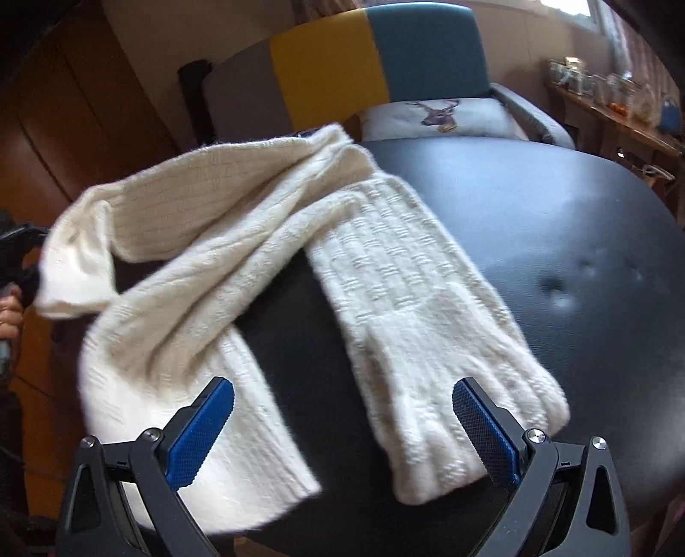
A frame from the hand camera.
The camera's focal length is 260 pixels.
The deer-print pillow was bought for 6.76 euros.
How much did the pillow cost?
6.76 euros
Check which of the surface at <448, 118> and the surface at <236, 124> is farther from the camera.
surface at <236, 124>
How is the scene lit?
Daylight from a window, with dim corners
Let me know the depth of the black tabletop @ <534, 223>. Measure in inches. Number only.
9.4
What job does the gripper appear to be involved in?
Folding or spreading out a scarf
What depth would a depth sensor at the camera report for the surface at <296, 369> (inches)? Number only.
8.2
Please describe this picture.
A cream knitted scarf lies partly folded on a dark padded surface in front of two gripper fingers with blue pads, with a striped seat back and a deer-print pillow behind it.
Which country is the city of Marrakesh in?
Marrakesh is in Morocco.
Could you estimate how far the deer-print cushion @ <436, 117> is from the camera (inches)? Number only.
23.3
